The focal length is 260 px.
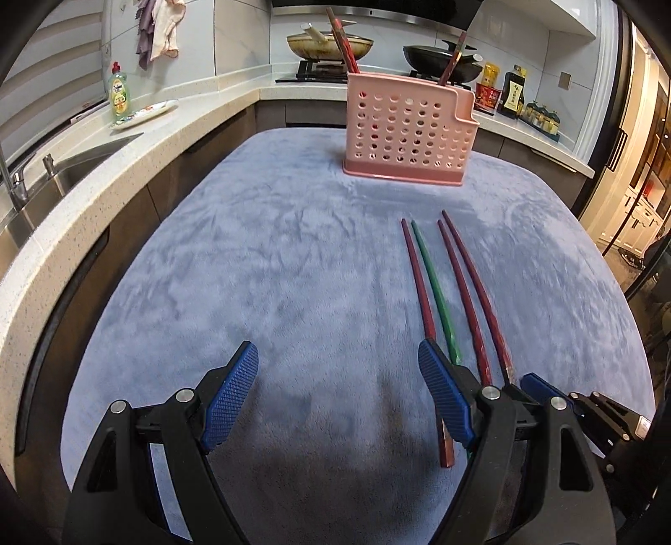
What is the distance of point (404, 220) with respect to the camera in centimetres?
27.1

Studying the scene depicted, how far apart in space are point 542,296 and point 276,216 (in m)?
0.302

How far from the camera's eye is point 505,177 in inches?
15.78

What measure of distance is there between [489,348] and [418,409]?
80 mm

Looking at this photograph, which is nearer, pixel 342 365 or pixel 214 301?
pixel 342 365

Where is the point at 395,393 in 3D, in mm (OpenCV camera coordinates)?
(39, 80, 154)

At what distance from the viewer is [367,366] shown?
0.167 metres

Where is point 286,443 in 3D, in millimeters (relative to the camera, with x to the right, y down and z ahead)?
(-30, 103, 129)

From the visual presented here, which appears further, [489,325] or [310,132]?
[310,132]

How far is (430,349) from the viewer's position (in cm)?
10.4

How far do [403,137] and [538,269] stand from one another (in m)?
0.236

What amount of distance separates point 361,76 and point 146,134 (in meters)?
0.381

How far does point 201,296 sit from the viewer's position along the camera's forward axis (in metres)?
0.197

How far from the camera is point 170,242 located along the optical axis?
9.39 inches

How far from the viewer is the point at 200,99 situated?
0.510 m

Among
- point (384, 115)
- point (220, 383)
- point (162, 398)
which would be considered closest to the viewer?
point (220, 383)

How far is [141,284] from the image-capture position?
19.9 centimetres

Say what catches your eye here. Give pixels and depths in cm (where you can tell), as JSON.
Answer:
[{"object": "dish-soap bottle", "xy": [120, 92]}, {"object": "holder", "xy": [406, 130], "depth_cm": 28.9}, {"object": "sink", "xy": [62, 176]}]
